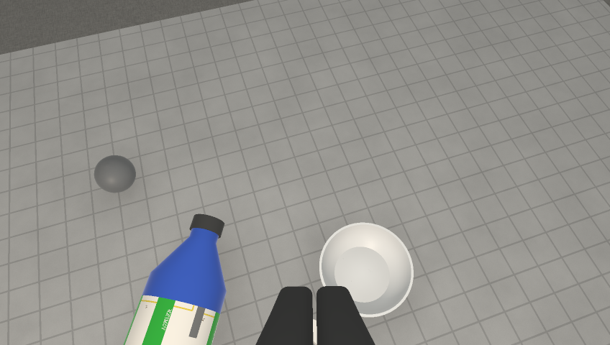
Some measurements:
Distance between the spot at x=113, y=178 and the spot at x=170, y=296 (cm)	15.2 cm
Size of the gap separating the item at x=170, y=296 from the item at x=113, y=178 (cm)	8.8 cm
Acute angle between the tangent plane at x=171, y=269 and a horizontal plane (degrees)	32°
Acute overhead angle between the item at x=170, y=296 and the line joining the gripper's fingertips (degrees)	79°
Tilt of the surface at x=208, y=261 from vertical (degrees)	40°
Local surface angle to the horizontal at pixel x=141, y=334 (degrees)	23°
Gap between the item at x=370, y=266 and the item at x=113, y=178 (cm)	21.2 cm
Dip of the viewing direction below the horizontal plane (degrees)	63°
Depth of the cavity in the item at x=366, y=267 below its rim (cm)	2.7 cm
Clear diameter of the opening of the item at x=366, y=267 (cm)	8.2 cm
